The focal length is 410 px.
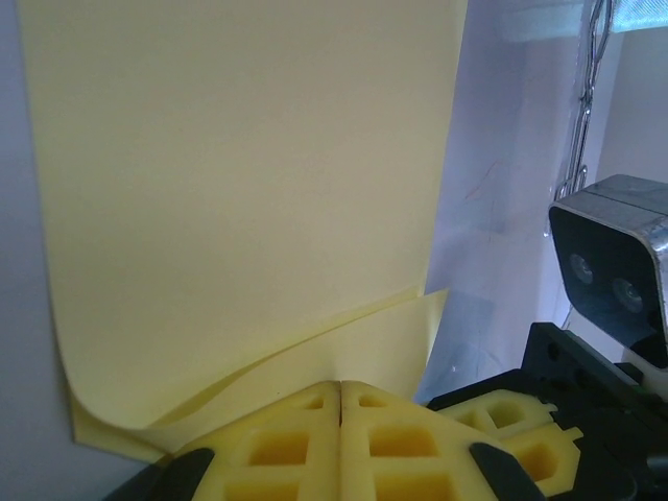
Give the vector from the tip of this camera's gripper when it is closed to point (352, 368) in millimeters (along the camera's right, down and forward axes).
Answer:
(3, -5, 9)

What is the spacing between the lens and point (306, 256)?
0.082m

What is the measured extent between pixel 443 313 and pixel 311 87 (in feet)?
0.341

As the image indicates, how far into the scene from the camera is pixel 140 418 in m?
0.059

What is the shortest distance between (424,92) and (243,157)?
6.4 centimetres

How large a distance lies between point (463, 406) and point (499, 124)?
0.110 m

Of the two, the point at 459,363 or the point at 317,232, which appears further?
the point at 459,363

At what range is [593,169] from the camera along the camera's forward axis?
1.608ft

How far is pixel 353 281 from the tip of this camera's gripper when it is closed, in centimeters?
2.8

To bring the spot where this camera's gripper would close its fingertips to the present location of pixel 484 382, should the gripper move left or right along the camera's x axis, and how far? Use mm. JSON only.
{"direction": "right", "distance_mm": 51}

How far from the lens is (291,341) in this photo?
0.084 meters

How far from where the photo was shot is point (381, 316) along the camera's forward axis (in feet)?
0.360

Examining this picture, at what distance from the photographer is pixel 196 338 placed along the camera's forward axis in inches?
2.53

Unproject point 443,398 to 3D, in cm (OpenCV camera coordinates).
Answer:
(3.8, 5.2, 14.2)

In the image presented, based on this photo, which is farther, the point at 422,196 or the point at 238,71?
the point at 422,196

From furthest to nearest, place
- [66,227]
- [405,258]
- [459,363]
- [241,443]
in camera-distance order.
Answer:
[459,363] → [405,258] → [241,443] → [66,227]

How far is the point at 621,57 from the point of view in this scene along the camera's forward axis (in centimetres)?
53.0

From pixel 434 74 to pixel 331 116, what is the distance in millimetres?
47

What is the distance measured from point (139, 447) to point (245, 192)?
0.042 m

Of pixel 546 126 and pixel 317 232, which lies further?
pixel 546 126

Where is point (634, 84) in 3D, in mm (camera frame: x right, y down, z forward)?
(391, -217, 530)

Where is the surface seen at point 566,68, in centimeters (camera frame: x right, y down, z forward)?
(14.5, -11.4, 25.4)

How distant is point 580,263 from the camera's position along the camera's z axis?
12.2 cm

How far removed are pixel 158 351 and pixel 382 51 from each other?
7.5 cm

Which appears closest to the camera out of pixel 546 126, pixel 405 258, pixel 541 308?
pixel 405 258

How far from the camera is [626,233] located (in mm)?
98

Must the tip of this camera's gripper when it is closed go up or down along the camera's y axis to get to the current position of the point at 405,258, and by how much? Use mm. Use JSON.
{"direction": "up", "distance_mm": 32}
